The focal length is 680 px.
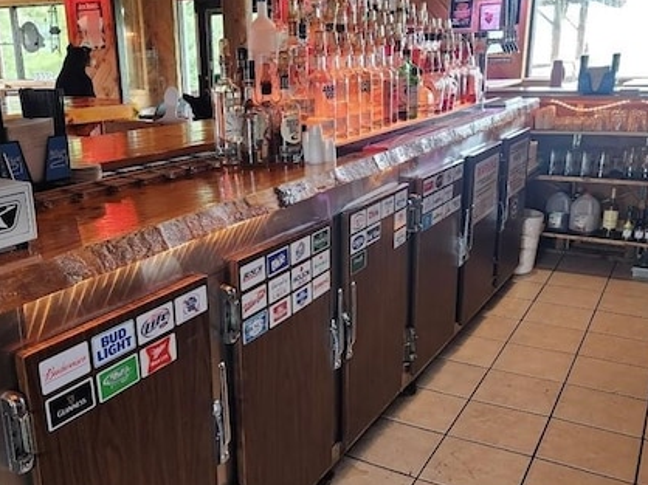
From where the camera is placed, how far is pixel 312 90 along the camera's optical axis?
2.55m

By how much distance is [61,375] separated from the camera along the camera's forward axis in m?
1.21

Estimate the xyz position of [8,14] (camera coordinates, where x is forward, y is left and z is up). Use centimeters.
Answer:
(924, 443, 320)

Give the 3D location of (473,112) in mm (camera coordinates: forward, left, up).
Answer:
(3820, -816, 715)

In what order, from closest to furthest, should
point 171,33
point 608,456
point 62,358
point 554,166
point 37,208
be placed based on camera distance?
1. point 62,358
2. point 37,208
3. point 608,456
4. point 554,166
5. point 171,33

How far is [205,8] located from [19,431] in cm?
708

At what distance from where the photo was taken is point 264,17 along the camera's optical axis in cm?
229

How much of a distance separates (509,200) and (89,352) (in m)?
3.12

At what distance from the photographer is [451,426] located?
9.25 feet

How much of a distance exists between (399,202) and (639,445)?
1354 millimetres

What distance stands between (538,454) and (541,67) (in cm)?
387

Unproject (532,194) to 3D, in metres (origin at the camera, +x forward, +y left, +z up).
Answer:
(5.17, -1.53, 0.35)

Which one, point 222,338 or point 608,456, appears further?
point 608,456

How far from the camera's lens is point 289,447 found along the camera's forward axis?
79.0 inches

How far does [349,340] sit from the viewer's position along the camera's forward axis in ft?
7.36

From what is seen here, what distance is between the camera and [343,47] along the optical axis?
2.66 m

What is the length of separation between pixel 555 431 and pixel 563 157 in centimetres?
264

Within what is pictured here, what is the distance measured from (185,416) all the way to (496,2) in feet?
16.1

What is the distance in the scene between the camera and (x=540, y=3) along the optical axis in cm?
552

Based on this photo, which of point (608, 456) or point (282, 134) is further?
point (608, 456)

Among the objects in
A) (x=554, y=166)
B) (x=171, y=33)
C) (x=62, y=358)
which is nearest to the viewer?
(x=62, y=358)

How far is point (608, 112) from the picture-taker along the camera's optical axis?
466 cm

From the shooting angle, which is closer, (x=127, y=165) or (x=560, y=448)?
(x=127, y=165)
